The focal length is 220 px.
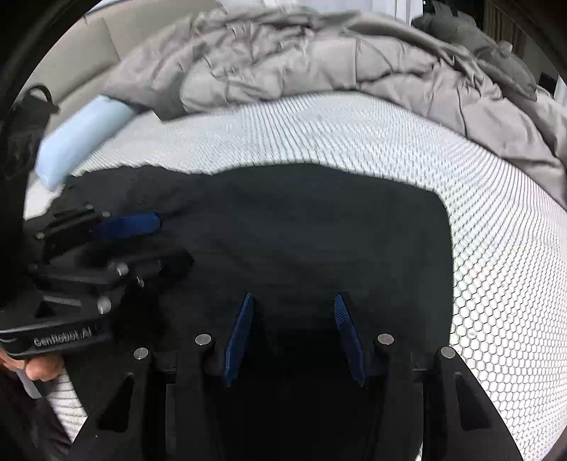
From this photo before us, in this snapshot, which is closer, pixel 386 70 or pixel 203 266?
pixel 203 266

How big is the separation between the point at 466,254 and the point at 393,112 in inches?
12.94

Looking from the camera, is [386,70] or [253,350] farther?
[386,70]

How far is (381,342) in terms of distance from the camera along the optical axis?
0.07 meters

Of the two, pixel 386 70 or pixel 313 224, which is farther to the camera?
pixel 386 70

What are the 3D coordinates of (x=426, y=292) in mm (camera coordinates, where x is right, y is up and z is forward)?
(95, -34, 130)

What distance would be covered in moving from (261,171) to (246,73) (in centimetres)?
38.8

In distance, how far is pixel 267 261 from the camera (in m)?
0.15

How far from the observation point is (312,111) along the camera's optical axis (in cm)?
35.1

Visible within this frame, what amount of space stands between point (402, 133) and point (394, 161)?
0.10 meters

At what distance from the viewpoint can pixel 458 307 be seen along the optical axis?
0.405ft

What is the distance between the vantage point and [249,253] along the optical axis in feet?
0.51

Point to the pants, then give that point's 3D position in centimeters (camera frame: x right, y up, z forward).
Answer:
(301, 220), at (0.8, 1.8, 17.2)

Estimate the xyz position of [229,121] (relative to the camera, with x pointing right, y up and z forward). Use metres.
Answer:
(-0.119, 0.232, 0.359)

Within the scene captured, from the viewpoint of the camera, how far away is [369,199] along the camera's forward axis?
0.18m

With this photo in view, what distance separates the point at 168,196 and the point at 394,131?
0.34 m

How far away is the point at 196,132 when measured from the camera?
1.139 feet

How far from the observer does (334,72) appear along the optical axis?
0.37 m

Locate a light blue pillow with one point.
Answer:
(78, 141)
